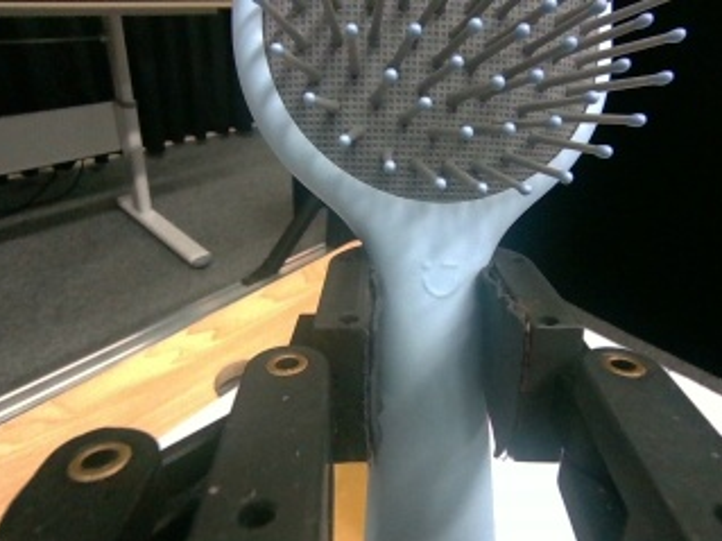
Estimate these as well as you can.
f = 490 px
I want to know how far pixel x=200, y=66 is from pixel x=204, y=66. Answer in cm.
2.6 centimetres
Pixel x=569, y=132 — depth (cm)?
8.5 centimetres
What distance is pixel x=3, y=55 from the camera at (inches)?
58.3 inches
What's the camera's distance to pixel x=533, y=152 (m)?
0.084 metres
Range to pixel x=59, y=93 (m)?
1.642 metres
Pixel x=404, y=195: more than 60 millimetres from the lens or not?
yes
